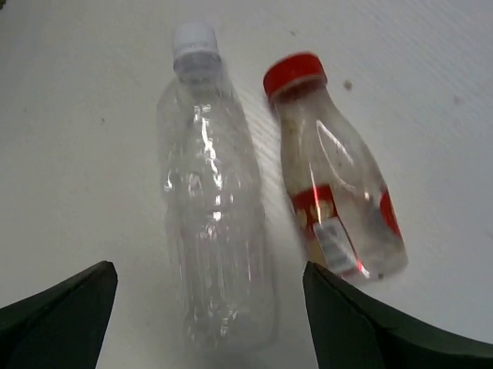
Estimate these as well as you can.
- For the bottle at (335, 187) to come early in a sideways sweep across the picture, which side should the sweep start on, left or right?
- Right.
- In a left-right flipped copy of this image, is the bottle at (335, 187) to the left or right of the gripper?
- Left.
